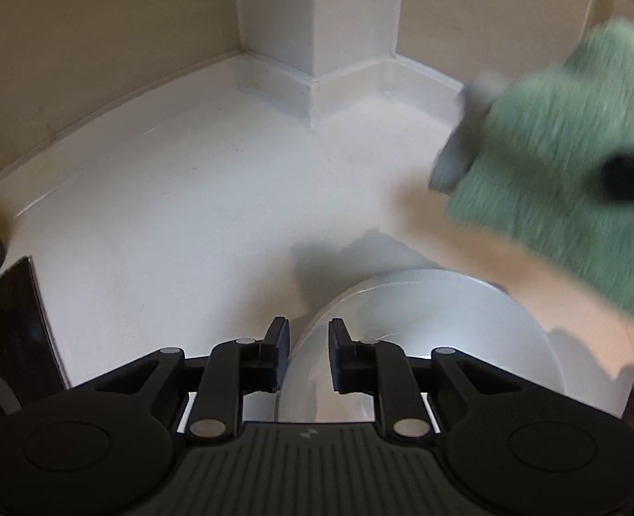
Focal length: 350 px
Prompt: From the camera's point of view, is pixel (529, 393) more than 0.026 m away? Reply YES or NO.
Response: YES

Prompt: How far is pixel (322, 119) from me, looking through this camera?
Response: 0.372 m

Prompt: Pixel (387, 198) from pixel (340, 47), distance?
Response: 0.245 m

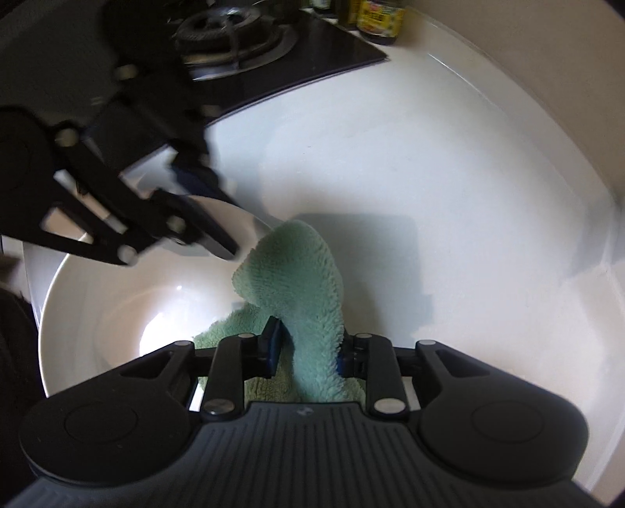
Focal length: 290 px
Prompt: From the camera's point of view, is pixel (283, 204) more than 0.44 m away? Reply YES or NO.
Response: NO

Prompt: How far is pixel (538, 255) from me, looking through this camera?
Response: 0.198 m

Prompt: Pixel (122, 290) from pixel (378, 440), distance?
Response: 0.187 m

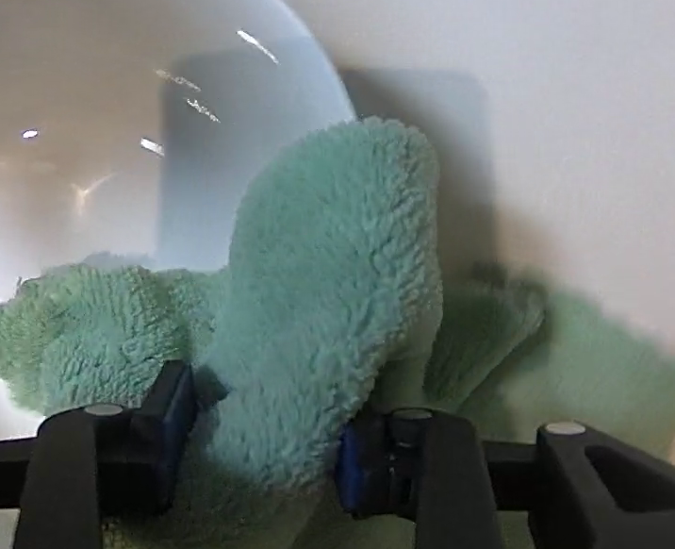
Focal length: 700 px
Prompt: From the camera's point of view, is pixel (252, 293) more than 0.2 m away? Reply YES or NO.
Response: NO

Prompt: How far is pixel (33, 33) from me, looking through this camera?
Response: 0.168 m

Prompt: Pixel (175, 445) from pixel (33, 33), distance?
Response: 0.125 m

